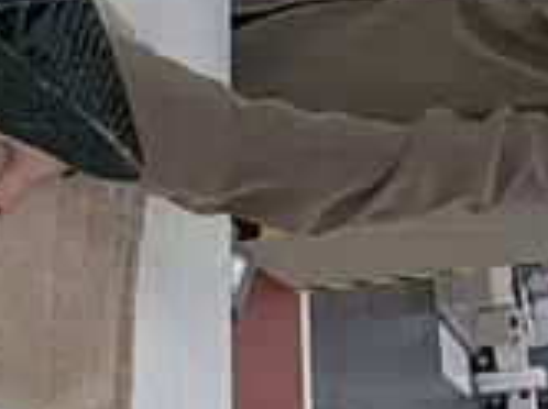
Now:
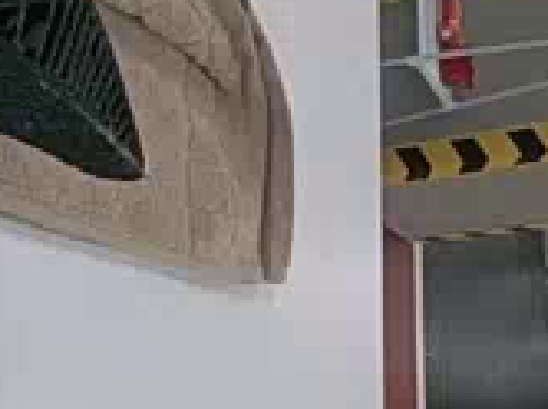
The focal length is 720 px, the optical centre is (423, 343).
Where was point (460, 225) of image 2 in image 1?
[344, 276]
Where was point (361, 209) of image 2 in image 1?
[207, 296]
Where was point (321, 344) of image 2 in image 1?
out of view
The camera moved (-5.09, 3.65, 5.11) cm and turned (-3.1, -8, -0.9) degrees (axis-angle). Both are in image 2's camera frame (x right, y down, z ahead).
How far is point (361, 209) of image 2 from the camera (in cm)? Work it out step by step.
In image 1: (207, 296)
Lens distortion: small
With the camera's turn undone = (207, 296) rotated by (3.1, 8, 0.9) degrees = (313, 256)
Disparity in x = 313 - 361 = -48 px
Pixels from centre = 313 - 423 = -110 px
Depth = (focal length * move right - pixels from centre * move ahead) / disparity = (720 * (-5.09) - (-110) * 5.11) / (-48) = (-3664.8 - (-562.1)) / (-48) = -3102.7 / (-48) = 64.6 cm
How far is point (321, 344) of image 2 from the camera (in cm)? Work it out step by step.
In image 1: out of view, so can't triangulate
Estimated depth ≈ 55.8 cm
